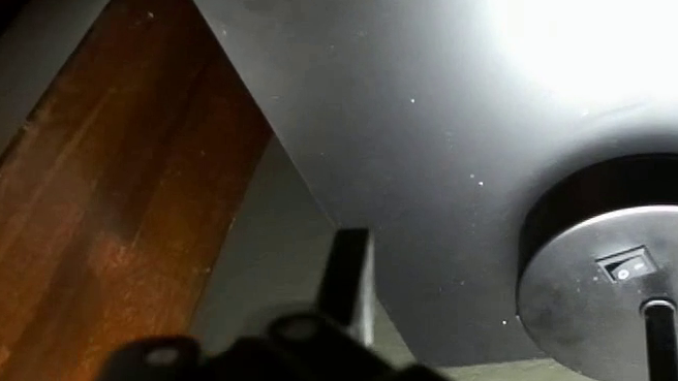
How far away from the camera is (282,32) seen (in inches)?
11.53

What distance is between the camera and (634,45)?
0.259 meters

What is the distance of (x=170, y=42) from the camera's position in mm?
354

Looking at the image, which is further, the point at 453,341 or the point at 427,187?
the point at 453,341

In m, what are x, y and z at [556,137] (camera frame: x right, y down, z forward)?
(0.086, -0.021, 0.293)

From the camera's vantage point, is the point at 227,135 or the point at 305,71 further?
the point at 227,135

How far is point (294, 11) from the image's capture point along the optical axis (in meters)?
0.285

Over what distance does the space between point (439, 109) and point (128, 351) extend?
206 mm

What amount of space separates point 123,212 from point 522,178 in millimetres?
162

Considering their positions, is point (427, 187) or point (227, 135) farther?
point (227, 135)

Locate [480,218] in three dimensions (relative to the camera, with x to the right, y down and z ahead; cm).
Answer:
(6.3, 1.2, 33.2)

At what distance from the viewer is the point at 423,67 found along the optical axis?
0.944 feet

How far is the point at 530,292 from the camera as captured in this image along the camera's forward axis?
1.022ft

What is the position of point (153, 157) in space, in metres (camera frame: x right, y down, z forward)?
(-0.078, -0.014, 0.334)

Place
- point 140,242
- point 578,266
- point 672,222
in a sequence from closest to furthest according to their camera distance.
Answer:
1. point 672,222
2. point 578,266
3. point 140,242

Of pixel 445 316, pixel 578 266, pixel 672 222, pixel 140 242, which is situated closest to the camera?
pixel 672 222

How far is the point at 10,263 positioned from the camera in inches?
10.47

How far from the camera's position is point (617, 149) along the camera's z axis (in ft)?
0.951

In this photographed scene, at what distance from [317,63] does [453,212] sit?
91mm

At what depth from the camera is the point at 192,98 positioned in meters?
0.364

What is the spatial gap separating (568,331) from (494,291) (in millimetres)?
49

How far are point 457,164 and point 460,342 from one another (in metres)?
0.121
